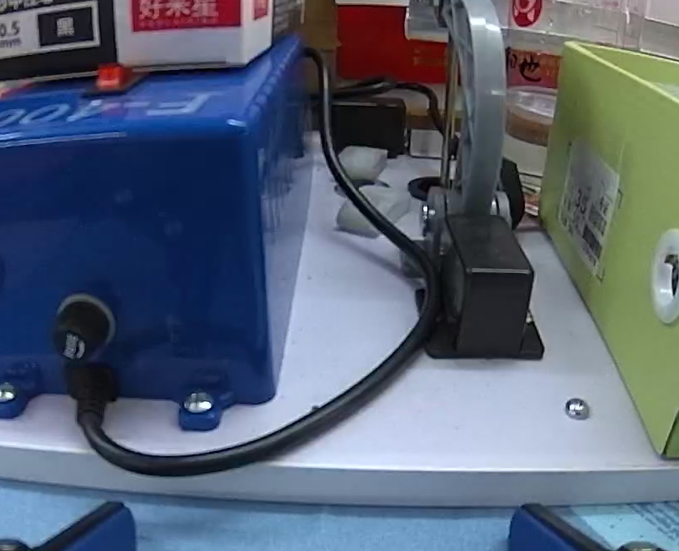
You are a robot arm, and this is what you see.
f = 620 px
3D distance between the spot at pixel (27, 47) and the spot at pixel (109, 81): 4 centimeters
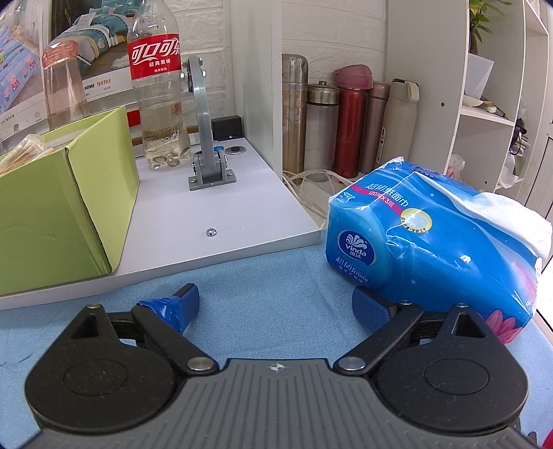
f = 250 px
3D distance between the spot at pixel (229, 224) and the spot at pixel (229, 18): 35 centimeters
